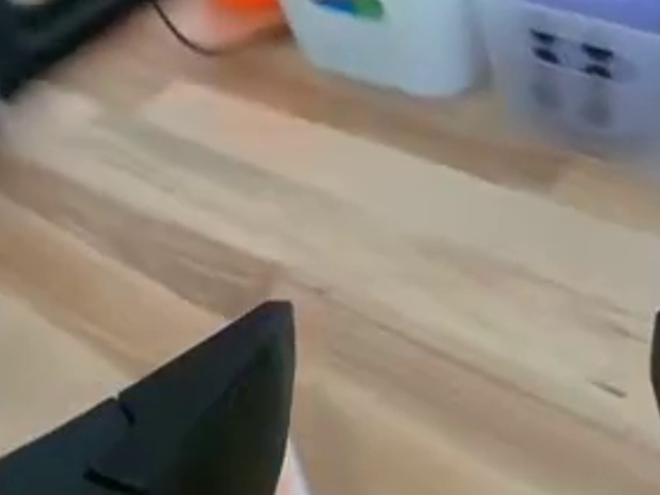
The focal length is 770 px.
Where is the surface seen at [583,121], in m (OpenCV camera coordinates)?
(0.125, -0.062, 0.363)

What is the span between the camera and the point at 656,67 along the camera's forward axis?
30.6 cm

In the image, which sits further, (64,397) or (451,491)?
(64,397)

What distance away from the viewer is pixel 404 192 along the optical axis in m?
0.388

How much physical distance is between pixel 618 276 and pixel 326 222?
0.144 metres

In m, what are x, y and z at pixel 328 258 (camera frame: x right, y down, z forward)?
(0.000, 0.005, 0.370)

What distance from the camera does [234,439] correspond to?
8.2 centimetres

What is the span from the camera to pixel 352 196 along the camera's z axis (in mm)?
396

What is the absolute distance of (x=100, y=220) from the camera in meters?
0.432

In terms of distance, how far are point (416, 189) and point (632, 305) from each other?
125 mm

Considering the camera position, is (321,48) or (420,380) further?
(321,48)

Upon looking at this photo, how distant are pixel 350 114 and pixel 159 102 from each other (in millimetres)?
134

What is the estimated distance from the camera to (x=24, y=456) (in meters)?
0.067

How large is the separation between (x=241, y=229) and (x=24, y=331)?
11.3cm

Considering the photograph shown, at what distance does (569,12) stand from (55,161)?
1.047 feet

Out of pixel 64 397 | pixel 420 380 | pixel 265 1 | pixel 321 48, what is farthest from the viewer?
pixel 265 1

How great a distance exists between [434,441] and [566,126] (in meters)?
0.176

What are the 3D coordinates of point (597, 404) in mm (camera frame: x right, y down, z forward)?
(101, 59, 283)

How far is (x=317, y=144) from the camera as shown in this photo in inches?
17.04

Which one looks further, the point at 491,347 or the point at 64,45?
the point at 64,45

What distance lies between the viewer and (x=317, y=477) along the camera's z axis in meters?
0.294

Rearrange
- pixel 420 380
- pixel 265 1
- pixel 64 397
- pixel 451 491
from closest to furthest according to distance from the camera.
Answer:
pixel 451 491 → pixel 420 380 → pixel 64 397 → pixel 265 1

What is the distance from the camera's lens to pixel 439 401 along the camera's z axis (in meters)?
0.302
